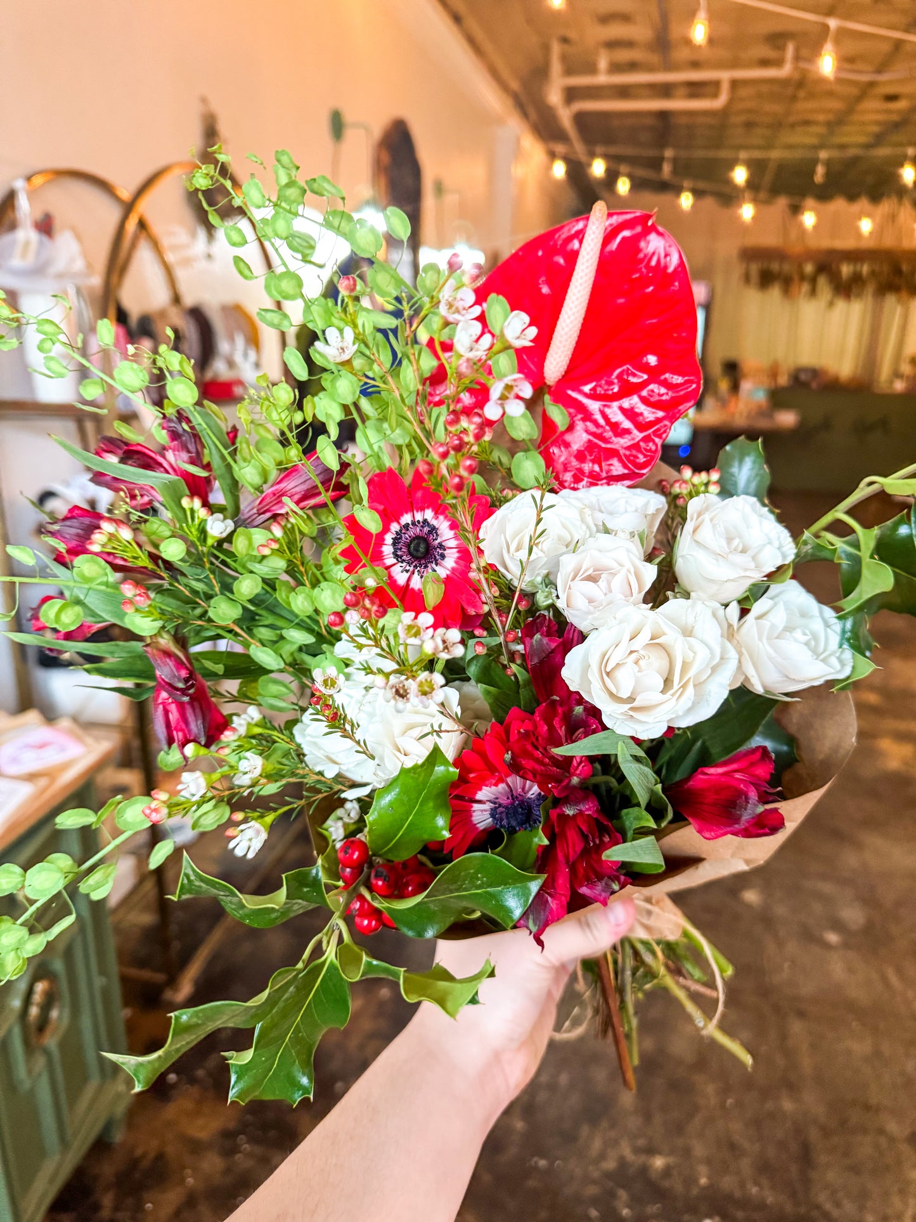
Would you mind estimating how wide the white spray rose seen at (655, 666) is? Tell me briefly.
Just about 0.060 metres.
